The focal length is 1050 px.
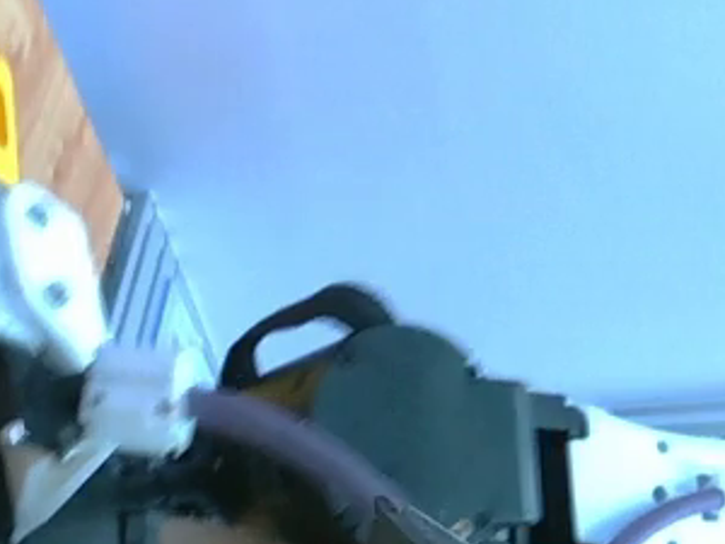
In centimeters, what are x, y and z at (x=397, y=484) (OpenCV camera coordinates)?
(0.7, 4.7, 23.6)

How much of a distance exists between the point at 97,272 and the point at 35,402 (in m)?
0.510

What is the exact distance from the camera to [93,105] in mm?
762

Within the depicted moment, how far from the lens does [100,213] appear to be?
70.8 centimetres

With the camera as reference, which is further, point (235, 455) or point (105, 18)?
point (105, 18)

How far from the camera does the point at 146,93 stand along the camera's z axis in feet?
2.478

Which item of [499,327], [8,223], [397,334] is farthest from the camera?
[499,327]

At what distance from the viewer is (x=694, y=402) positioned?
94.0 cm

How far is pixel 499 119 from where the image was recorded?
76.6 cm

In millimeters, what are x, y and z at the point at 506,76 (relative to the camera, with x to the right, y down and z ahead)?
(89, -127, 745)

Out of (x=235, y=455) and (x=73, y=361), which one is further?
(x=235, y=455)

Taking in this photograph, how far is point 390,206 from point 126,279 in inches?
8.20

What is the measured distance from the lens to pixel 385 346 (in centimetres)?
24.6

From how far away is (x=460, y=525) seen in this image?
0.806 ft

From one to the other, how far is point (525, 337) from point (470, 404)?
0.653m

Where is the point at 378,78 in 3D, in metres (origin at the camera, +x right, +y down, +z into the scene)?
(0.007, -0.130, 0.746)

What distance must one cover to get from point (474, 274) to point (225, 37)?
27.3 cm

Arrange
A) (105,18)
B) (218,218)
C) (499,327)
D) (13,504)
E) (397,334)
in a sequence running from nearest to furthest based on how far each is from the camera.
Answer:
(13,504), (397,334), (105,18), (218,218), (499,327)

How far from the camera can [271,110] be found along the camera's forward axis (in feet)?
2.513

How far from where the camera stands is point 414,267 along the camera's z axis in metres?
0.859

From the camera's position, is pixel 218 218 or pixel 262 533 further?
pixel 218 218

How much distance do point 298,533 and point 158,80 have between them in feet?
1.860

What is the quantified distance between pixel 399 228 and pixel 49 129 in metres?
0.295
